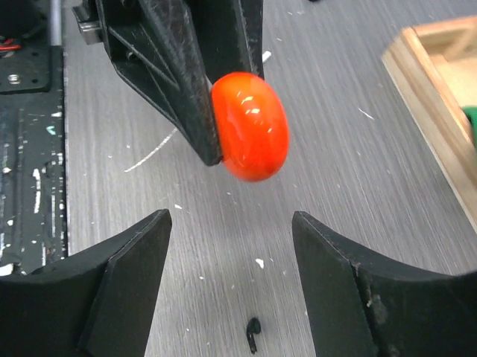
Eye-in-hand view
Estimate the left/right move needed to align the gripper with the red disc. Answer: right: 0.008 m
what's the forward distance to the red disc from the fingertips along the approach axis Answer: about 0.010 m
